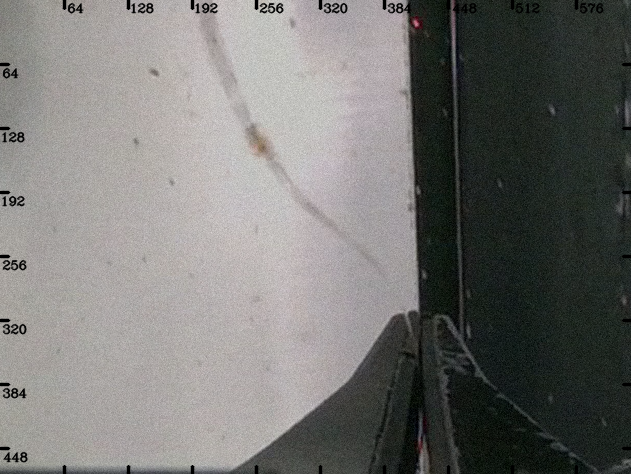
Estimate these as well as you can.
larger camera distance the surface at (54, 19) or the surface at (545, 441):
The surface at (54, 19).
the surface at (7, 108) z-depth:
30.9 centimetres.
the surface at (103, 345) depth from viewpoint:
32.0 centimetres.
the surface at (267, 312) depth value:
31.4 centimetres.
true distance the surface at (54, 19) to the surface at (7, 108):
3.7 centimetres.
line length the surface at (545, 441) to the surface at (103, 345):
25.8 centimetres.
